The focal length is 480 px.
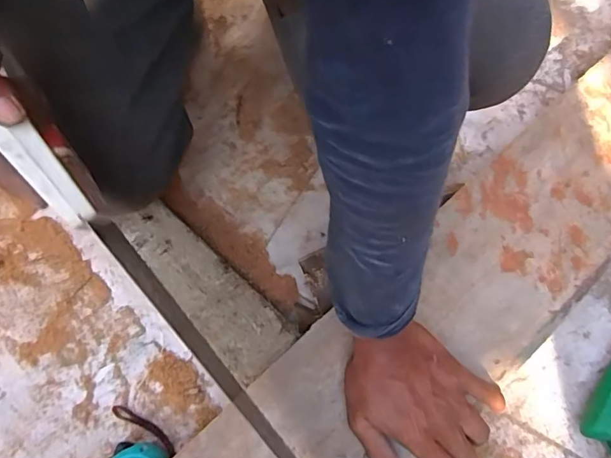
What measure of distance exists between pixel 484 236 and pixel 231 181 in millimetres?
307

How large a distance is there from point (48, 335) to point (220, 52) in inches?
16.31

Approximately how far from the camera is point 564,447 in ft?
1.543

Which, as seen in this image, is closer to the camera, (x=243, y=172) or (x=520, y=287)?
(x=520, y=287)

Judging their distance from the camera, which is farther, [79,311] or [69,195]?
[79,311]

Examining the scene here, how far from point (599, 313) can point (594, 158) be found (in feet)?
0.546

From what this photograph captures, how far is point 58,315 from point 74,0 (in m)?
0.334

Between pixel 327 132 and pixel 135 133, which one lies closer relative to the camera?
pixel 327 132

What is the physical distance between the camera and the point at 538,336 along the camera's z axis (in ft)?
1.429

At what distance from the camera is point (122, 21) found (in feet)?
1.447

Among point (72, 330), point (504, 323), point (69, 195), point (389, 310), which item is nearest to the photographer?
point (69, 195)

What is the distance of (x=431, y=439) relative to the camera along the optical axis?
0.397 meters

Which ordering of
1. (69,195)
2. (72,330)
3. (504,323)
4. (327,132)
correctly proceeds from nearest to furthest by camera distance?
(327,132) < (69,195) < (504,323) < (72,330)

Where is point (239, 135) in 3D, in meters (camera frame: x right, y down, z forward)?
(-0.082, -0.124, 0.621)

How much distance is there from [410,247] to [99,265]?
400 mm

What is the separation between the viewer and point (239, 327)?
1.614 feet

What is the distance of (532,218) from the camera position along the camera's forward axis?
479 mm

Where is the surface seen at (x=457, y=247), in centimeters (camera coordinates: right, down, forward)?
(15.4, 1.6, 47.5)

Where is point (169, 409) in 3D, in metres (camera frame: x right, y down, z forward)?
(-0.133, 0.177, 0.523)

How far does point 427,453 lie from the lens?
1.313 ft

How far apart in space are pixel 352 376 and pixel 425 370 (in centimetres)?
6.2

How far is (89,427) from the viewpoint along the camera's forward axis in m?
0.527

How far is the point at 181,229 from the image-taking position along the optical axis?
53.6cm
